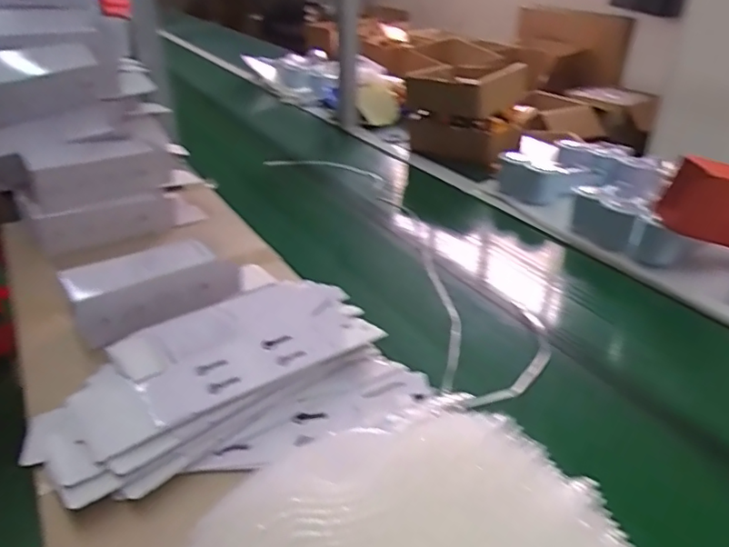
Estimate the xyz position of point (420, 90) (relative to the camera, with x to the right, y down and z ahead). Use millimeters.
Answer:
(114, -373, 1147)

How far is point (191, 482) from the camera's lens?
19.18 inches

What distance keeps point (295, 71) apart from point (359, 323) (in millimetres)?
1285

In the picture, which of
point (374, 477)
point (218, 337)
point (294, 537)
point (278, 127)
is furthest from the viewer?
point (278, 127)

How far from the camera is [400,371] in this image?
23.66 inches

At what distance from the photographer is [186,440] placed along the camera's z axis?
488 mm

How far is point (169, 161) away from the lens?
0.863 meters

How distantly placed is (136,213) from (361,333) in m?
0.466

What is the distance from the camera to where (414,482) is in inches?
13.78

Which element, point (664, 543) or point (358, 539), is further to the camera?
point (664, 543)

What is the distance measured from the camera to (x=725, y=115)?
2424 millimetres

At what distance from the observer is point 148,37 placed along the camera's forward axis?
3.578 ft

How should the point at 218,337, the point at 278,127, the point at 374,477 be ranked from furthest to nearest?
the point at 278,127 → the point at 218,337 → the point at 374,477

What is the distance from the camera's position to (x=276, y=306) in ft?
2.033

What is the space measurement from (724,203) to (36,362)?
835 millimetres

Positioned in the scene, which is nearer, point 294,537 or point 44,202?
point 294,537

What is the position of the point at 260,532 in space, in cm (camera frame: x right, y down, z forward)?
(-5.9, 14.6, 31.7)

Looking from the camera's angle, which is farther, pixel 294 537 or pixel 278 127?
pixel 278 127

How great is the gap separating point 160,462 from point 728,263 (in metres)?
0.715

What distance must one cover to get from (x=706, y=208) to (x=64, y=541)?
779mm

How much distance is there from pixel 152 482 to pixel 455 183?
764mm

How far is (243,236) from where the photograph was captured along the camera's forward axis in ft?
2.931

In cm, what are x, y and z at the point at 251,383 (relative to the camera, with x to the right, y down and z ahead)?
(-10.8, 10.5, 53.5)
